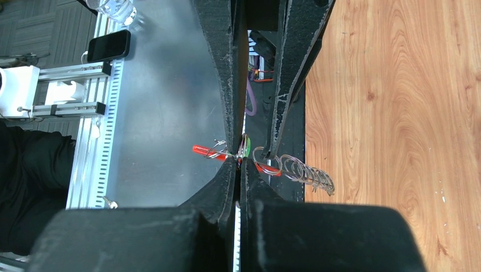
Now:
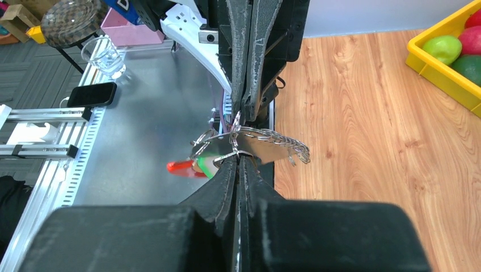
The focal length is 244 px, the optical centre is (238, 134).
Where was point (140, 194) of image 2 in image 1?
[169, 148]
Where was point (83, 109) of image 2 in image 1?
[102, 63]
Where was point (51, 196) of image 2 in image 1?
[92, 152]
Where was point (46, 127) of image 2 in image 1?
[73, 85]
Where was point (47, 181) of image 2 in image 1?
[86, 138]
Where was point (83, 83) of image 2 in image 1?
[98, 34]
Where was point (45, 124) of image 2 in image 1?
[72, 83]
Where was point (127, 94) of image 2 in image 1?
[143, 42]
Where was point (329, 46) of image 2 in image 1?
out of view
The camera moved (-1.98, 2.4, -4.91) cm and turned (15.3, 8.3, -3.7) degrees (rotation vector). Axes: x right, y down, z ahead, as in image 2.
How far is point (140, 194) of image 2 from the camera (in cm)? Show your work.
Match in image 1: (169, 148)
Lens distortion: small
Without the rotation = (169, 148) rotated by (-15.3, -8.3, 3.7) degrees = (121, 213)
Parallax in x = 121 - 140 = -19 px
Pixels from centre = 121 - 238 = -117 px
Depth = (focal length * move right - pixels from centre * move ahead) / parallax = (244 * (-1.98) - (-117) * (-4.91)) / (-19) = (-483.12 - 574.47) / (-19) = -1057.59 / (-19) = 55.7 cm
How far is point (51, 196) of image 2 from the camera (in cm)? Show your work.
Match in image 1: (92, 152)
Lens distortion: small
Without the rotation = (92, 152) rotated by (-15.3, -8.3, 3.7) degrees = (25, 214)
Parallax in x = 25 - 51 = -26 px
Pixels from centre = 25 - 238 = -213 px
Depth = (focal length * move right - pixels from centre * move ahead) / parallax = (244 * (-1.98) - (-213) * (-4.91)) / (-26) = (-483.12 - 1045.83) / (-26) = -1528.95 / (-26) = 58.8 cm
